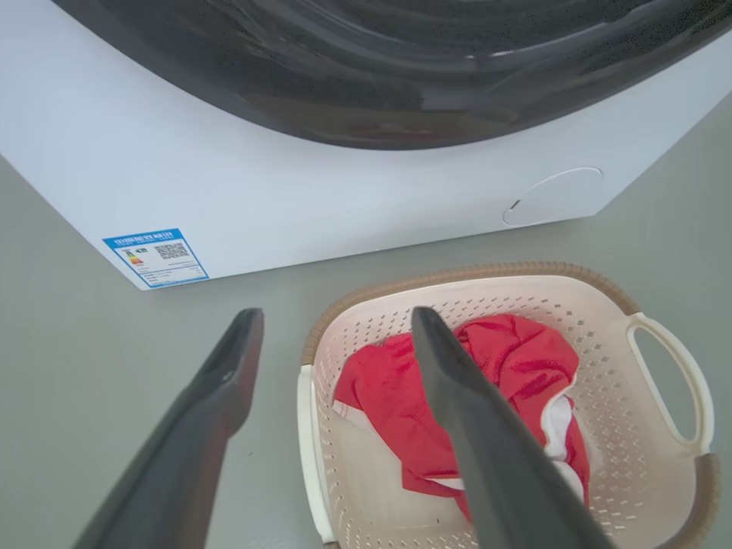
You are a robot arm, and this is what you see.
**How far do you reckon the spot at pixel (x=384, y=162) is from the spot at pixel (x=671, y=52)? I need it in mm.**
208

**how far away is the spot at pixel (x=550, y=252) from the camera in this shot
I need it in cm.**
56.2

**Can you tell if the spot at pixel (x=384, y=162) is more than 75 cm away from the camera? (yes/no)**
No

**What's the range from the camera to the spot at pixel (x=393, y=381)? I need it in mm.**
417

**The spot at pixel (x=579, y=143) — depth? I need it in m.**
0.356

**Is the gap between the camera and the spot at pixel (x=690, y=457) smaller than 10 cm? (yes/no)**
No

